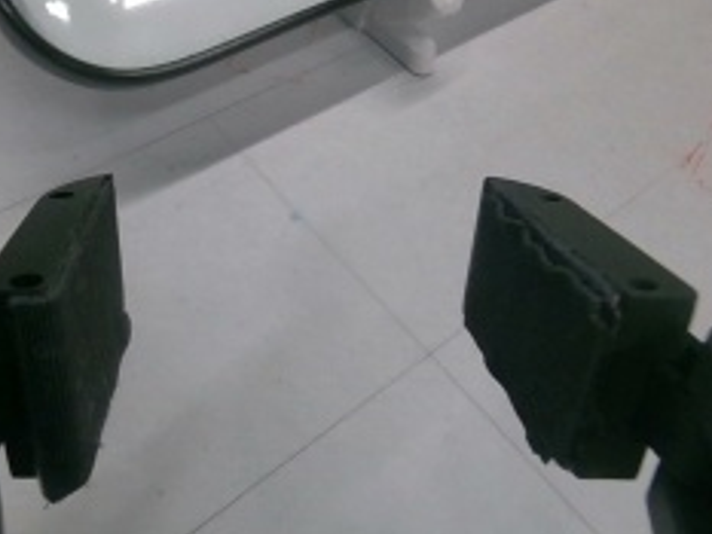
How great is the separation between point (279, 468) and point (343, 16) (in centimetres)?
15.5

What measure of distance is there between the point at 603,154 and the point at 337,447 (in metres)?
0.130

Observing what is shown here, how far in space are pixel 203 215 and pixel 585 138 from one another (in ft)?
0.404

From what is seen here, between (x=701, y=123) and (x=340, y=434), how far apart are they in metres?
0.168

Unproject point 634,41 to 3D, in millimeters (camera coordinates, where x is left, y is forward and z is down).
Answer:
(-97, 255, -80)

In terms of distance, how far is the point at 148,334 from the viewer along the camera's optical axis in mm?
148

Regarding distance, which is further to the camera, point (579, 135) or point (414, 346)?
point (579, 135)

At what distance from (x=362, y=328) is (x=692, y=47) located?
0.179 metres

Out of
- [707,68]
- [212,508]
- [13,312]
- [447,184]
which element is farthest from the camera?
[707,68]

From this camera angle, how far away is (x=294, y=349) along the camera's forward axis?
155mm

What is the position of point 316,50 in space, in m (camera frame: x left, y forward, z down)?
(0.013, 0.216, -0.070)

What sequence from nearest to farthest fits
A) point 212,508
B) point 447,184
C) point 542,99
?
1. point 212,508
2. point 447,184
3. point 542,99

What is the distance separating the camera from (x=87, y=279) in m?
0.085

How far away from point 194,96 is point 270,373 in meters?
0.090

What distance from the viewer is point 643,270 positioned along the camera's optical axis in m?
0.086

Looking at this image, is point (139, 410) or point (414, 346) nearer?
point (139, 410)

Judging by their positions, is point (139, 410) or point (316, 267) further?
point (316, 267)

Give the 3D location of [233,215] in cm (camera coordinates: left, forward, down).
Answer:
(3.2, 17.2, -1.4)

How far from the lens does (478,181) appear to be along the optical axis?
20.0 centimetres

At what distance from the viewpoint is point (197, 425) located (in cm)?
14.0

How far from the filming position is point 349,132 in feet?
0.649

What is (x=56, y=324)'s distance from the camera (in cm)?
7.3

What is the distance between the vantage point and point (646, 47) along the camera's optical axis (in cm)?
25.4
